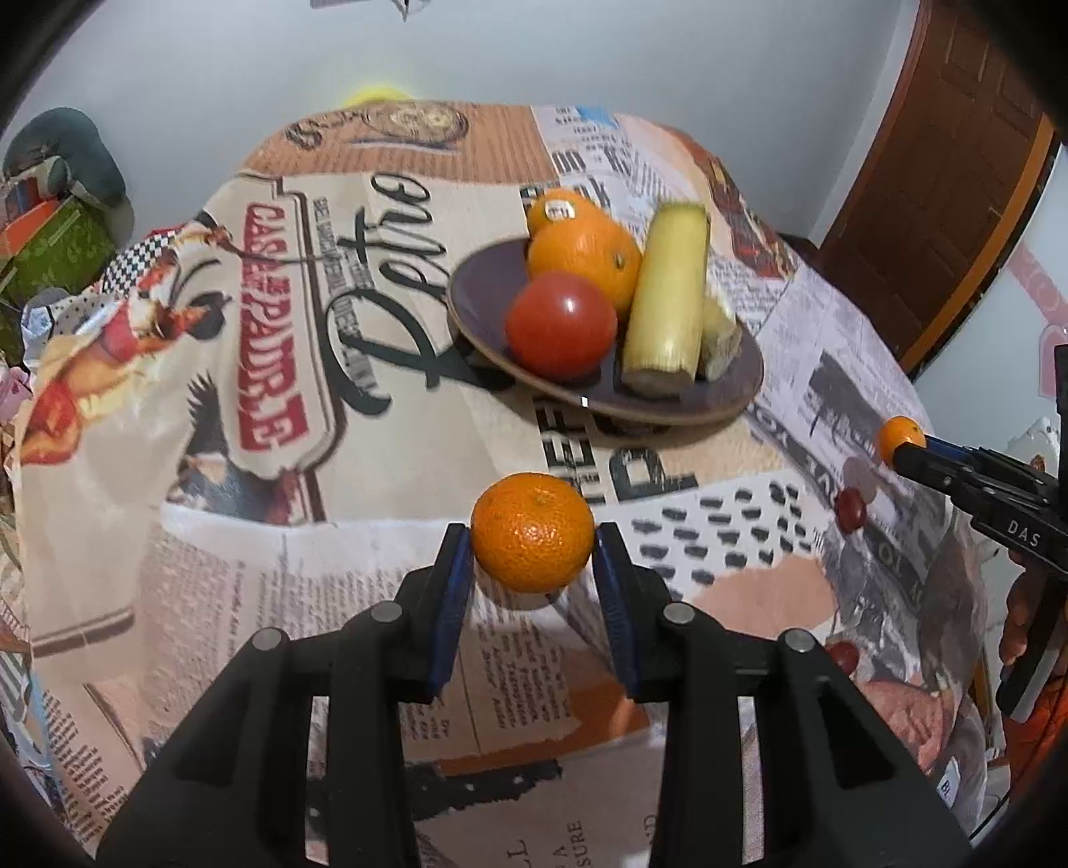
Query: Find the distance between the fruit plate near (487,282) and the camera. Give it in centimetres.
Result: around 23.7 cm
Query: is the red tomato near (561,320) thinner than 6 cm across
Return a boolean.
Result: true
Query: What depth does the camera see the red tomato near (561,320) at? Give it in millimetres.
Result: around 164 mm
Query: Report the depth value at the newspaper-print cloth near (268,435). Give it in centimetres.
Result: around 16.9 cm
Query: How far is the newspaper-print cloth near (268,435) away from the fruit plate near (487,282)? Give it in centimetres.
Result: around 15.2 cm
